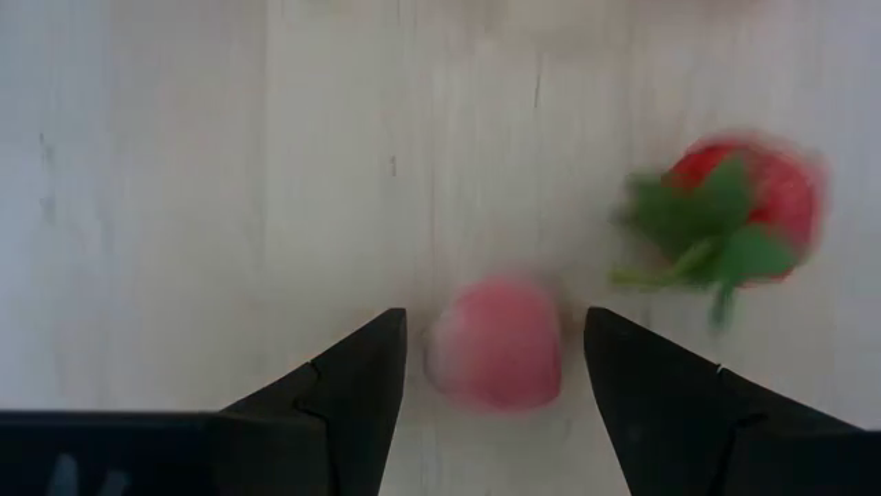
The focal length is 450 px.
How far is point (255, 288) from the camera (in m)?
0.11
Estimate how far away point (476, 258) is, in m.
0.11
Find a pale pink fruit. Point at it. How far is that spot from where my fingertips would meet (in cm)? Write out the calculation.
Where the fingertips would meet: at (485, 330), depth ≈ 11.0 cm
Pale pink fruit: at (497, 361), depth ≈ 9.5 cm
Forward = object depth - fingertip depth = 9.5 - 11.0 = -1.5 cm
Right of the fingertips ≈ 0.1 cm
Down from the fingertips ≈ 0.4 cm
Straight-line distance = √(forward² + right² + down²) = √((-1.5)² + 0.1² + 0.4²) = 1.6 cm
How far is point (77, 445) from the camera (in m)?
0.04
